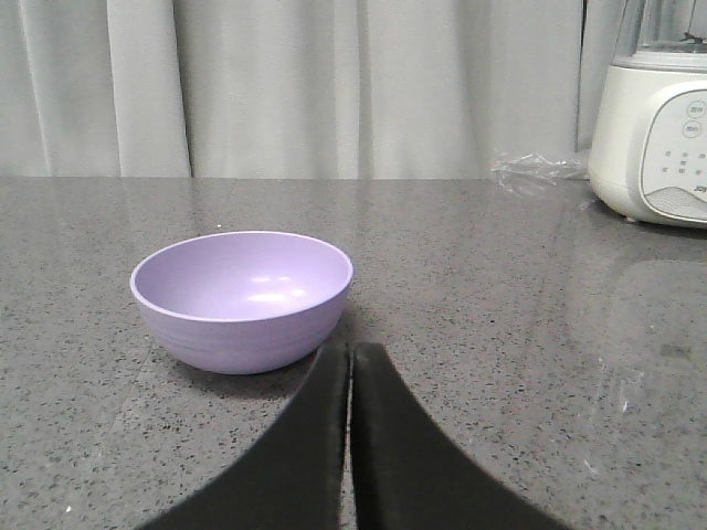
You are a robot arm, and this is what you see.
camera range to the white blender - 56.1 centimetres
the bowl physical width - 11.3 centimetres
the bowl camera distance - 38.7 centimetres
